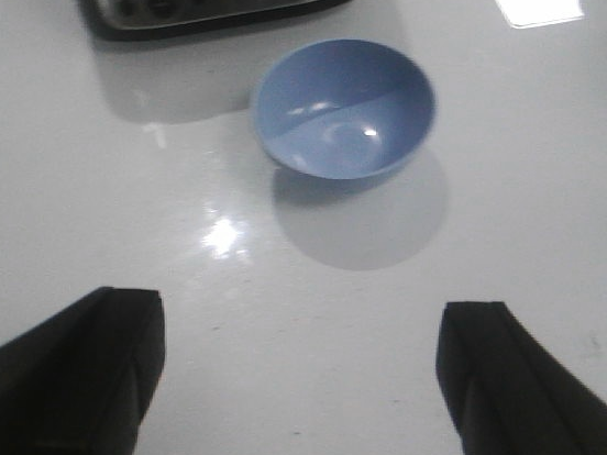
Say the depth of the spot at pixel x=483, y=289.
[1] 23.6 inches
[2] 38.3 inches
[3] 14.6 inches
3
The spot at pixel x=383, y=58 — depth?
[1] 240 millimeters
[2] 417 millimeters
2
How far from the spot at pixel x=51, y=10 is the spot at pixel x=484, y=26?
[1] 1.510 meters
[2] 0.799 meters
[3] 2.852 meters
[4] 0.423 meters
4
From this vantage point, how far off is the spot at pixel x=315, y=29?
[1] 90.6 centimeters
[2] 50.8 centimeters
2
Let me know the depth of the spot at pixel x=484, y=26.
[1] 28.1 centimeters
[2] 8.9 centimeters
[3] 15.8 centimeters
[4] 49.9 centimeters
4
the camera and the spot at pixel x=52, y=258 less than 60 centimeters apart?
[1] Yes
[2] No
1
